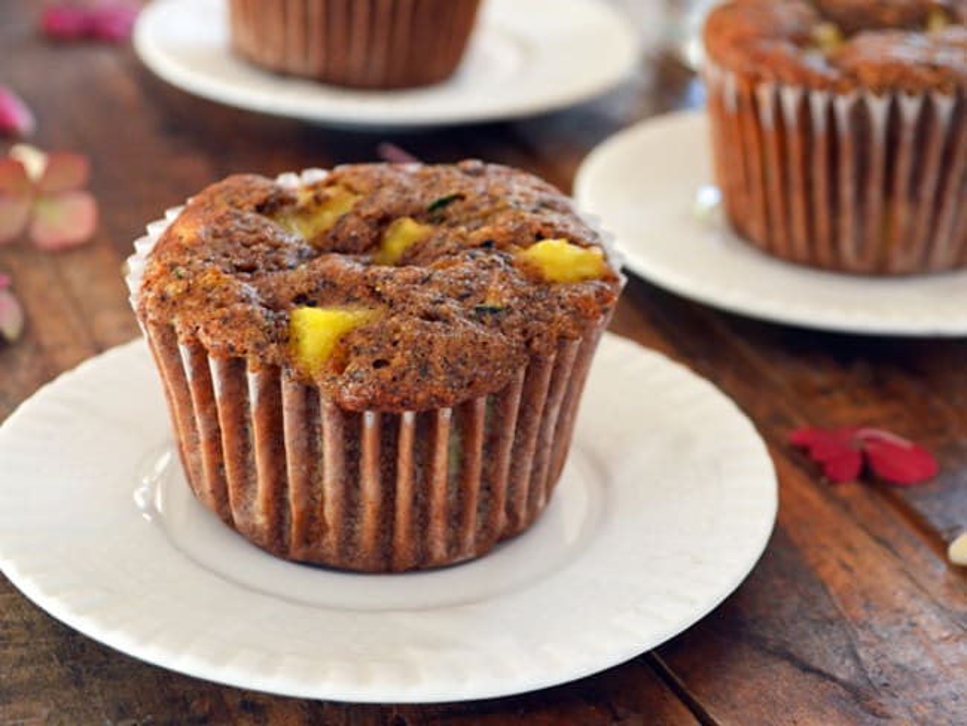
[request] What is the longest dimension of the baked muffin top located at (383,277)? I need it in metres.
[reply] around 0.068 metres
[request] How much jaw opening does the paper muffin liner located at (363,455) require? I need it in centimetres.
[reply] Roughly 5.7 centimetres.
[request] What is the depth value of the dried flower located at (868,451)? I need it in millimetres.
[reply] About 354 millimetres from the camera.
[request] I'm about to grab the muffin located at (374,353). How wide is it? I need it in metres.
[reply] It's about 0.063 metres across.
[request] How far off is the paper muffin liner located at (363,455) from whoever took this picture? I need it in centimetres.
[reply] Maybe 29.7 centimetres.
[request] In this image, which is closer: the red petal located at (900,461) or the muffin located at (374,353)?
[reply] the muffin
